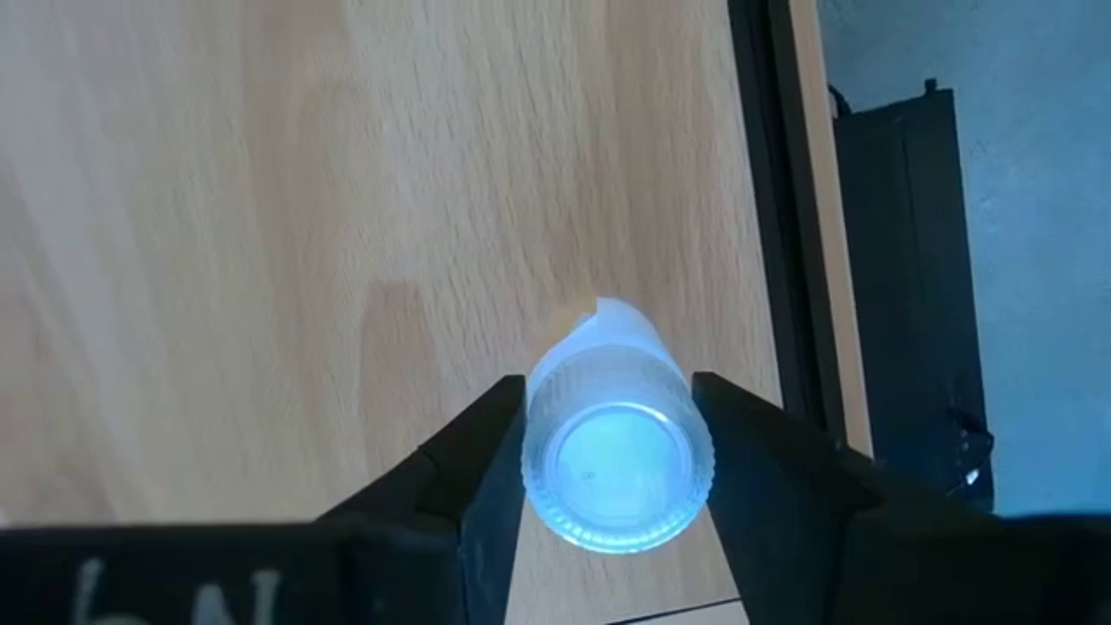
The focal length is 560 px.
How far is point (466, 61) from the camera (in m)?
0.139
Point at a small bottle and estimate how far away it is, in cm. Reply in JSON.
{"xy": [618, 448], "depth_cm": 8.9}
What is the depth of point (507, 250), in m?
0.147
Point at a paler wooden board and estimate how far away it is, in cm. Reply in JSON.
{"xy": [325, 183], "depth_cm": 14.4}
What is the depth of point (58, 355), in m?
0.153
